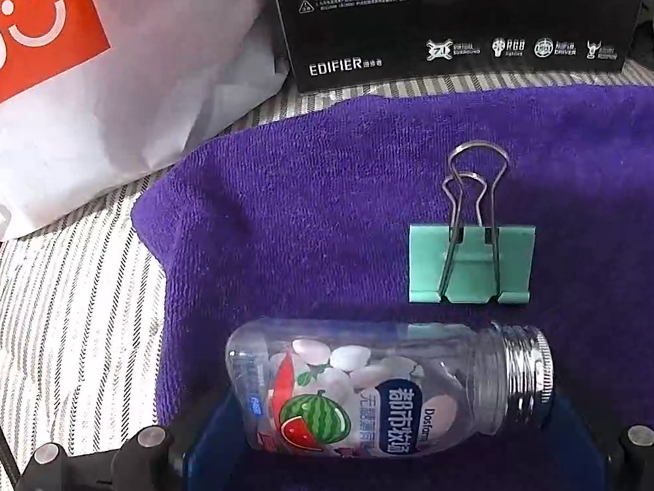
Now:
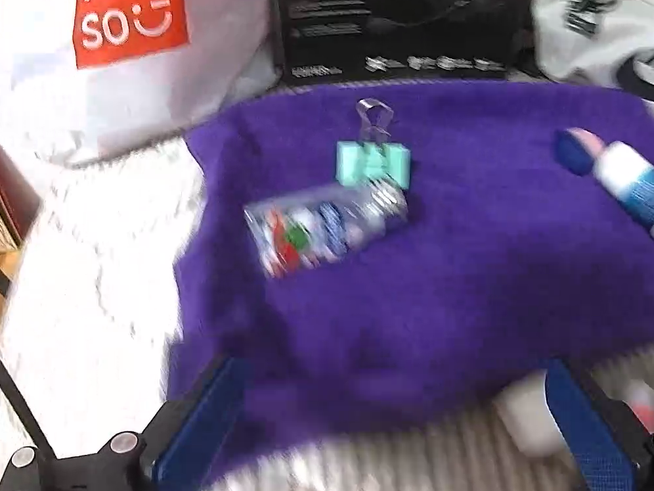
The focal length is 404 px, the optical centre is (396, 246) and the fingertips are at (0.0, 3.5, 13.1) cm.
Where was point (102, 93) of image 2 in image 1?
[7, 146]
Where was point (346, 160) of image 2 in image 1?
[426, 259]
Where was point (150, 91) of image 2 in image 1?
[69, 132]
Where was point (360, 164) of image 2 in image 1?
[450, 263]
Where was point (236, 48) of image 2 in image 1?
[208, 38]
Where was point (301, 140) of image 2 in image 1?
[327, 205]
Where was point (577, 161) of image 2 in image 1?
out of view
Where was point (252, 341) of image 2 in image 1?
out of view
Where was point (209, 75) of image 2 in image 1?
[162, 90]
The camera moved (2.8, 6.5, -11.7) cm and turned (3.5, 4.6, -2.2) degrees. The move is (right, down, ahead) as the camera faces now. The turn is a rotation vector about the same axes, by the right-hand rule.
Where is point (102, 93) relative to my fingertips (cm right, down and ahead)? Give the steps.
Same point in image 1: (7, 146)
Lens distortion: too large to triangulate
Depth ≈ 21.7 cm
Right of the camera ≈ -21.1 cm
Down from the camera ≈ -10.9 cm
From the fingertips = (right, down, depth) − fingertips = (-21.1, -10.9, 21.7) − (0.0, 3.5, 13.1) = (-21.1, -14.4, 8.6) cm
Between the fingers? no
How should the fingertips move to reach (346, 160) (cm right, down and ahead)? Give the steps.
Same point in image 1: (426, 259)
Lens distortion: small
Corrected for the turn = (426, 259) rotated by (-3.5, -4.6, 2.2) degrees = (393, 284)
Disparity in y = 284 − 160 = 124 px
Pixels from centre = 284 − 246 = 38 px
Depth = (focal length × move down − pixels from centre × move ahead) / disparity = (404 × 6.5 − 38 × (-11.7)) / 124 = (2626 − (-444.6)) / 124 = 3070.6 / 124 = 24.8 cm
Right of the camera = (x − centre x) × depth / focal length = (346 − 396) × 24.8 / 404 = -3.1 cm
Down from the camera = (y − centre y) × depth / focal length = (160 − 246) × 24.8 / 404 = -5.3 cm
From the fingertips = (right, down, depth) − fingertips = (-3.1, -5.3, 24.8) − (0.0, 3.5, 13.1) = (-3.1, -8.8, 11.7) cm
Between the fingers? no
